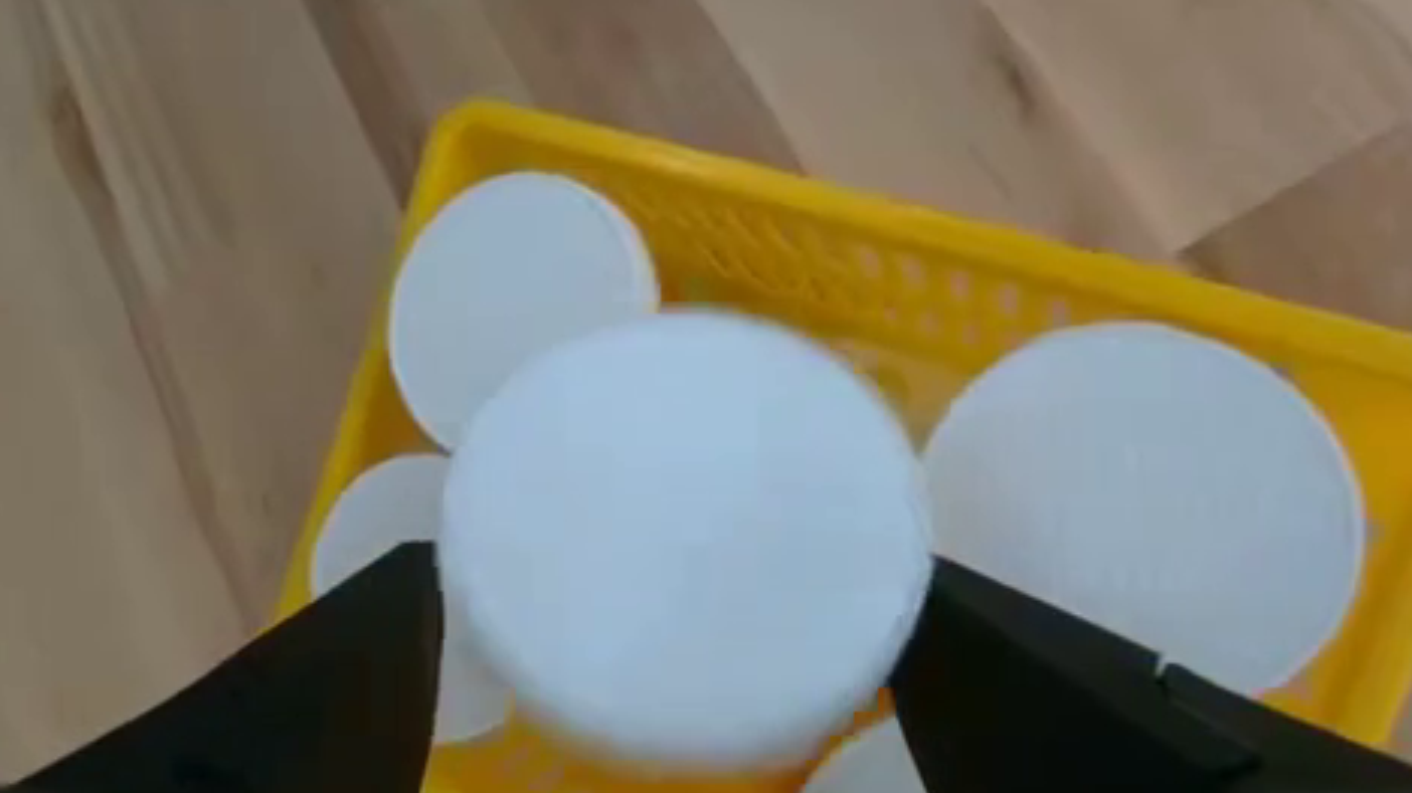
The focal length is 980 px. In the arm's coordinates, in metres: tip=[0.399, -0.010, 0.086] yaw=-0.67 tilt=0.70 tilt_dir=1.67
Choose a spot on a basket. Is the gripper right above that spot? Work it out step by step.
Basket: pixel (1410, 411)
Where the gripper would land: (677, 578)
Gap right in the image ≈ 0.072 m
Gap up in the image ≈ 0.019 m
Image right, in the arm's axes = (cos(yaw), sin(yaw)) = (cos(-0.67), sin(-0.67)) = (0.784, -0.621)
Image up, in the arm's axes = (-sin(yaw), cos(yaw)) = (0.621, 0.784)
Move = gap right · image right + gap up · image up = 0.072 · (0.784, -0.621) + 0.019 · (0.621, 0.784) = (0.068, -0.030) m
New position = tip + move = (0.399, -0.010) + (0.068, -0.030) = (0.467, -0.040) m
Distance to move = √(0.068² + (-0.030)²) = 0.074 m
Lined up (within 0.02 m)? 0.074 ≥ 0.02, so no
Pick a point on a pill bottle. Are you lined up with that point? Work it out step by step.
Pill bottle: pixel (686, 538)
Where the gripper would land: (677, 578)
Gap right in the image ≈ 0.009 m
Gap up in the image ≈ 0.005 m
Image right, in the arm's axes = (cos(yaw), sin(yaw)) = (cos(-0.67), sin(-0.67)) = (0.784, -0.621)
Image up, in the arm's axes = (-sin(yaw), cos(yaw)) = (0.621, 0.784)
Move = gap right · image right + gap up · image up = 0.009 · (0.784, -0.621) + 0.005 · (0.621, 0.784) = (0.010, -0.002) m
New position = tip + move = (0.399, -0.010) + (0.010, -0.002) = (0.409, -0.012) m
Distance to move = √(0.010² + (-0.002)²) = 0.010 m
Lined up (within 0.02 m)? 0.010 < 0.02, so yes
